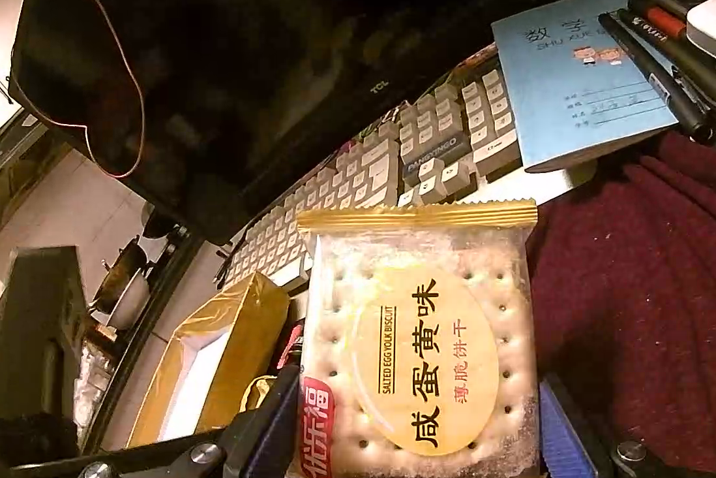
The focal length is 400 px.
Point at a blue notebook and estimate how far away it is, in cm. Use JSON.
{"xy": [580, 100], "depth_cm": 19.0}
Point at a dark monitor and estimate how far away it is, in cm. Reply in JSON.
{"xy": [261, 52], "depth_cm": 31.2}
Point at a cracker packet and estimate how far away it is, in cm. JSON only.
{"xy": [417, 379], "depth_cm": 10.5}
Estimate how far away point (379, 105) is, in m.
0.36
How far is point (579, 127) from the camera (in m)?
0.18
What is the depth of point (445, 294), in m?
0.11
